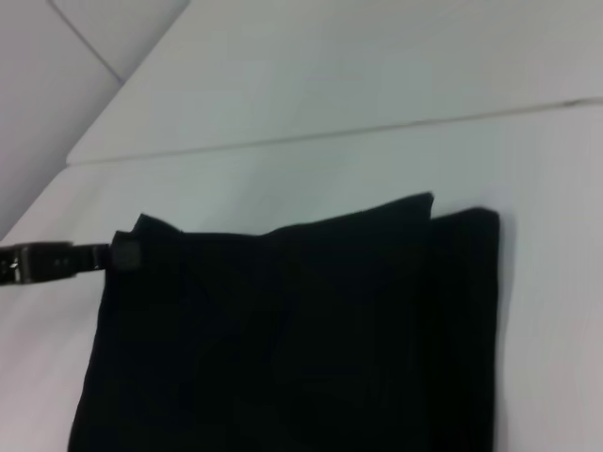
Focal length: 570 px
Camera distance of the shirt seen at column 301, row 340?
[1] 18.3 cm
[2] 35.8 cm
Answer:
2
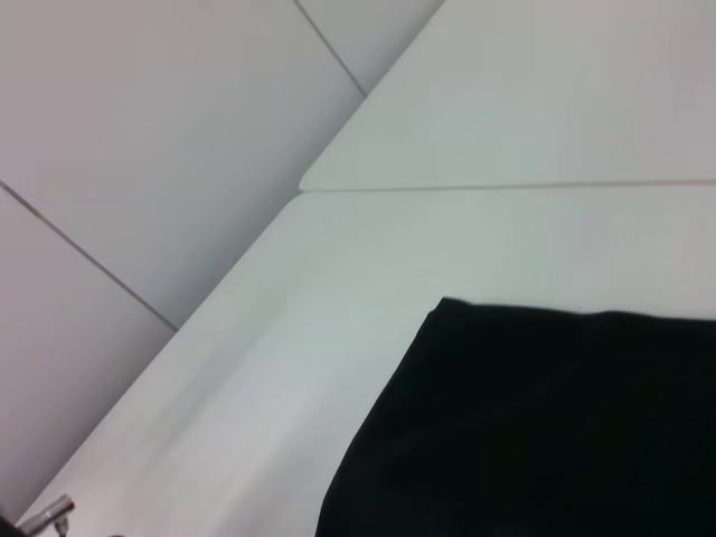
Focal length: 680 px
Camera distance of the shirt seen at column 537, row 425?
[1] 36.8 cm
[2] 66.9 cm
Answer:
1
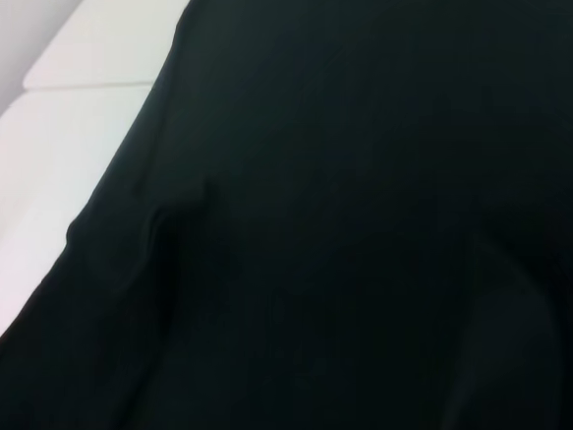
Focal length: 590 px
Camera distance of the shirt seen at column 352, row 236?
[1] 55.0 cm
[2] 32.3 cm
[3] 19.0 cm
[4] 93.6 cm
Answer:
2
